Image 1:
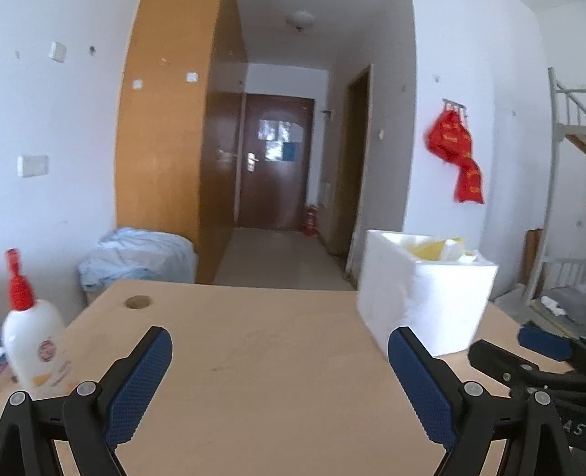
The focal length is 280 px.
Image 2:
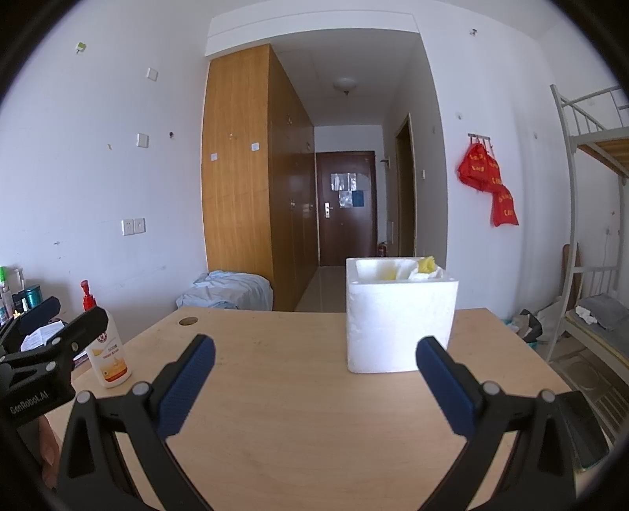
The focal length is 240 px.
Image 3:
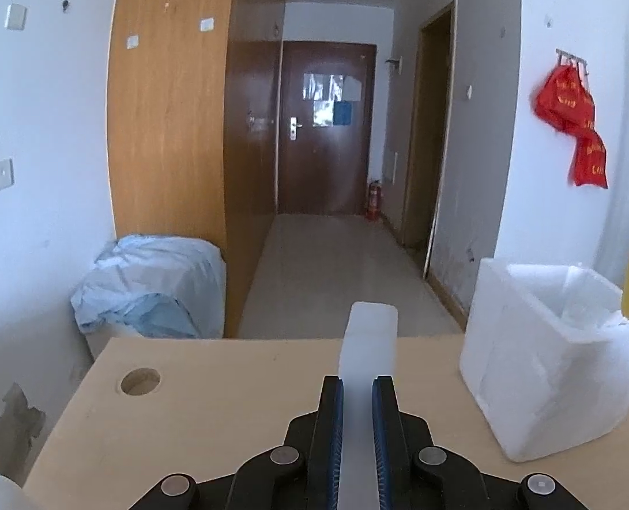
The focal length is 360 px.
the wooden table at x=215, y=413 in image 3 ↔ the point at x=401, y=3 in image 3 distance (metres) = 3.90
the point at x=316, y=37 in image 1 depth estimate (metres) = 2.56
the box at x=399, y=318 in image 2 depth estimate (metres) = 0.33
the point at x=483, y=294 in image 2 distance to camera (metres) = 1.49
